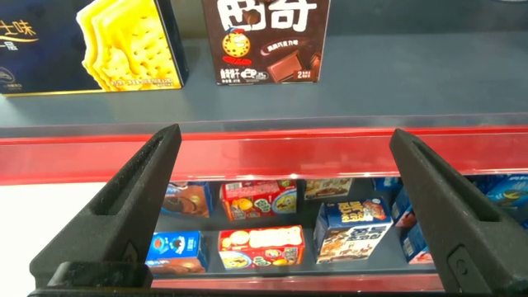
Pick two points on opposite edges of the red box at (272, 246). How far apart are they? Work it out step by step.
Actual span ≈ 15.4 cm
Edge pixels: (219, 250), (303, 244)
Apparent span = √((303 − 219)² + (250 − 244)²) = 84 px
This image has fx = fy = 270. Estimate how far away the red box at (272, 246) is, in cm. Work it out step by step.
Depth = focal length × actual span / apparent span = 270 × 15.4 / 84 = 49.5 cm
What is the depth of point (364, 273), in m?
0.539
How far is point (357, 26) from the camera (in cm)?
30.4
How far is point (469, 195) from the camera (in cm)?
8.5
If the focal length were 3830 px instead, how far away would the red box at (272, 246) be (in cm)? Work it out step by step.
Depth = focal length × actual span / apparent span = 3830 × 15.4 / 84 = 702.2 cm
